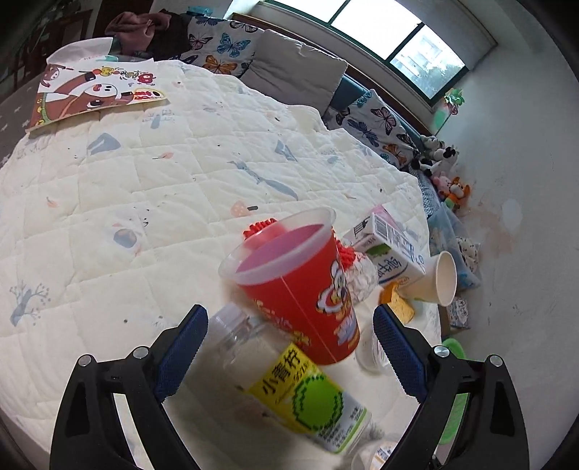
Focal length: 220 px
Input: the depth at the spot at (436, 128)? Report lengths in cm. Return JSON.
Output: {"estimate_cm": 149.3}
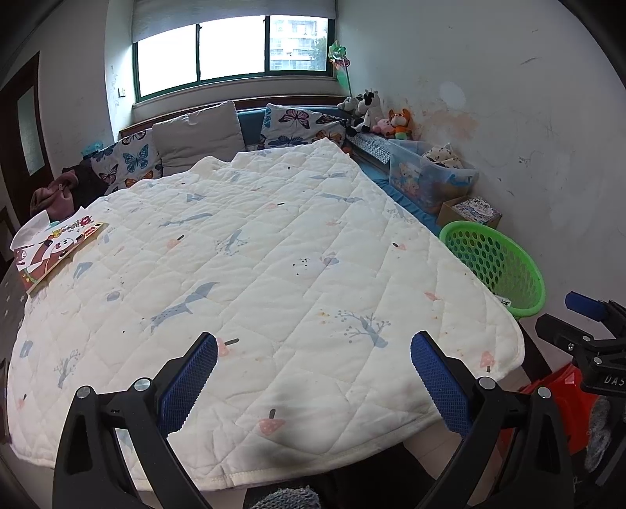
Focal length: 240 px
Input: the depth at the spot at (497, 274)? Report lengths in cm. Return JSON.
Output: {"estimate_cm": 47.0}
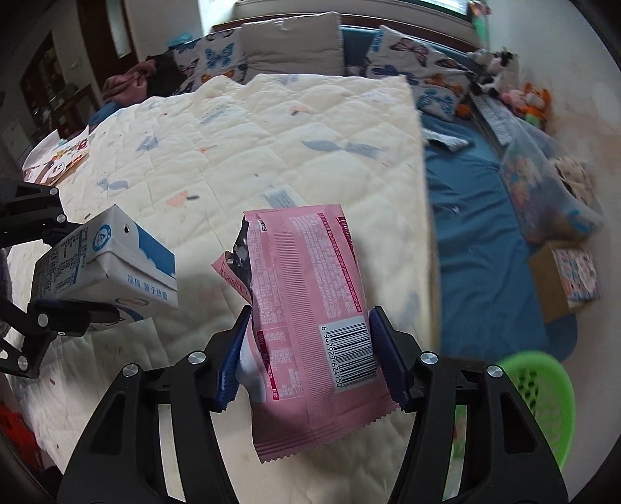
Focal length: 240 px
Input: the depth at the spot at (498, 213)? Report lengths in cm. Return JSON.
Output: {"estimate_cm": 58.5}
